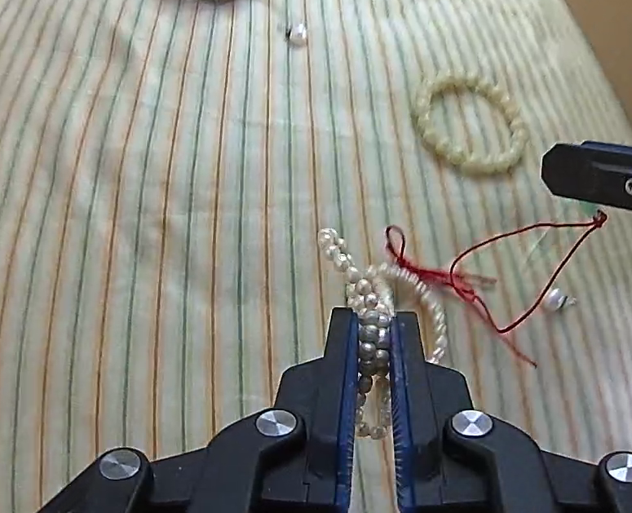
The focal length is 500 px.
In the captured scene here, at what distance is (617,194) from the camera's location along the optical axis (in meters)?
0.134

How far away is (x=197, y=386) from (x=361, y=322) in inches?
2.66

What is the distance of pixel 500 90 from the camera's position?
234mm

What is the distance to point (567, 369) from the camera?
0.182 meters

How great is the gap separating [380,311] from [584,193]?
84mm

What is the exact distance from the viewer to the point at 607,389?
0.182 meters

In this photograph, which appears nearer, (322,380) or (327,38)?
(322,380)

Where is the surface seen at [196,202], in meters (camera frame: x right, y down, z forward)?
(-0.044, -0.019, 0.179)

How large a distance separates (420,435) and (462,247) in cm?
13.3

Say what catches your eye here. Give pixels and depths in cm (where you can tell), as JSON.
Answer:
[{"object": "striped cloth", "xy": [2, 189], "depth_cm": 16.1}, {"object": "pearl strand", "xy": [369, 287]}]

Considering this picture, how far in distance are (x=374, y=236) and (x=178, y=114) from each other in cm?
9.2

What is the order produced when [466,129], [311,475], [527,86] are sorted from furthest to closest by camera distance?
[527,86], [466,129], [311,475]

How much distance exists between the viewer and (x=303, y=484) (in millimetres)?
69

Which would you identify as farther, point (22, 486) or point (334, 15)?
point (334, 15)

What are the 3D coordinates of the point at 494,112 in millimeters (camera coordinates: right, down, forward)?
(89, -71, 233)

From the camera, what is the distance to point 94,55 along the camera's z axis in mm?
194

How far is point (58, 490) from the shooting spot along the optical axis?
12.8cm

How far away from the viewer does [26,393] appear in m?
0.138
